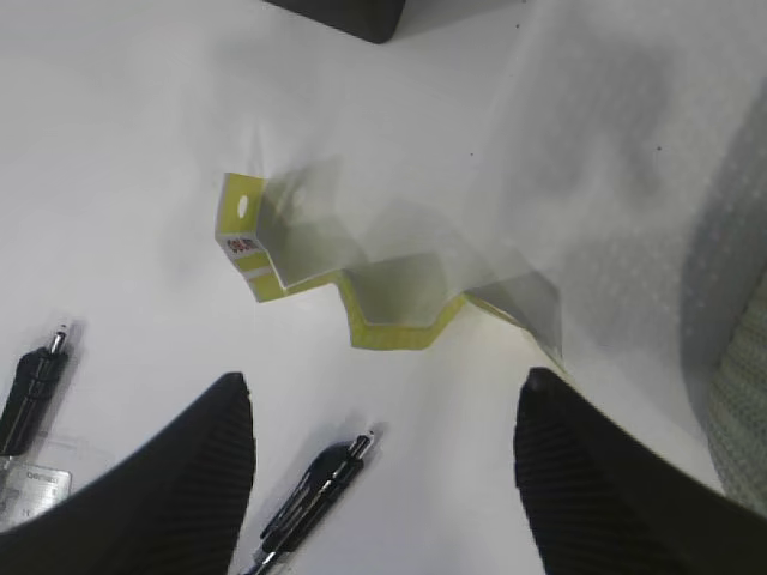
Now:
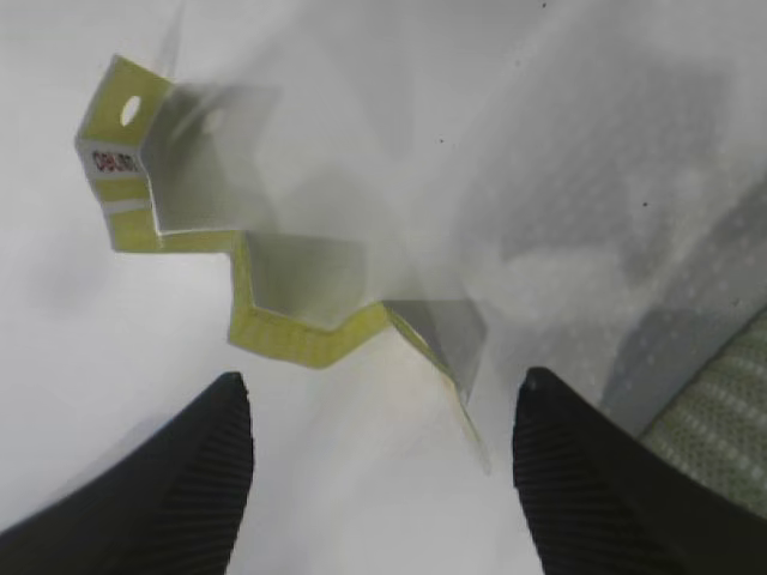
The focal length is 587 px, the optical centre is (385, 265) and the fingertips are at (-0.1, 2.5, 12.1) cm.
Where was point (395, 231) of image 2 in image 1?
[457, 234]
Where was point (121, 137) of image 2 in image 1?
[241, 226]
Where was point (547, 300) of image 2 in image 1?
[600, 252]
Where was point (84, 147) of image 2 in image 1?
[221, 239]
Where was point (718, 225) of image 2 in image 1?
[733, 144]
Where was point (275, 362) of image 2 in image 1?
[389, 351]
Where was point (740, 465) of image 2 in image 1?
out of view
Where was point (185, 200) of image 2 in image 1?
[295, 259]
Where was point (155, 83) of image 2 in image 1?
[253, 182]
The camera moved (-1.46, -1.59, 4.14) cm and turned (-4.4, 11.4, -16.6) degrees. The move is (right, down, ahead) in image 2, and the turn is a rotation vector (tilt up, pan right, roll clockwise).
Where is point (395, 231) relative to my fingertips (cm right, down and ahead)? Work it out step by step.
Match in image 1: (457, 234)
Lens distortion: small
With the camera's turn undone = (457, 234) rotated by (4.4, -11.4, 16.6) degrees = (354, 194)
Shift in x = 354 - 395 = -41 px
Pixels from centre = 354 - 385 = -31 px
Depth = (focal length * move right - pixels from centre * move ahead) / shift = (587 * (-1.46) - (-31) * 4.14) / (-41) = (-857.02 - (-128.34)) / (-41) = -728.68 / (-41) = 17.8 cm
Right of the camera = (x - centre x) * depth / focal length = (395 - 385) * 17.8 / 587 = 0.3 cm
Down from the camera = (y - centre y) * depth / focal length = (231 - 265) * 17.8 / 587 = -1.0 cm
Offset = (right, down, depth) - fingertips = (0.3, -1.0, 17.8) - (-0.1, 2.5, 12.1) = (0.4, -3.5, 5.7) cm
Between the fingers? no
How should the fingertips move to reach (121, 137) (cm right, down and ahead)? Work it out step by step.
Match in image 1: (241, 226)
Lens distortion: small
With the camera's turn undone = (241, 226) rotated by (4.4, -11.4, 16.6) degrees = (134, 116)
Shift in y = 116 - 137 = -21 px
Pixels from centre = 116 - 265 = -149 px
Depth = (focal length * move down - pixels from centre * move ahead) / shift = (587 * (-1.59) - (-149) * 4.14) / (-21) = (-933.33 - (-616.86)) / (-21) = -316.47 / (-21) = 15.1 cm
Right of the camera = (x - centre x) * depth / focal length = (121 - 385) * 15.1 / 587 = -6.8 cm
Down from the camera = (y - centre y) * depth / focal length = (137 - 265) * 15.1 / 587 = -3.3 cm
Offset = (right, down, depth) - fingertips = (-6.8, -3.3, 15.1) - (-0.1, 2.5, 12.1) = (-6.7, -5.8, 3.0) cm
Between the fingers? no
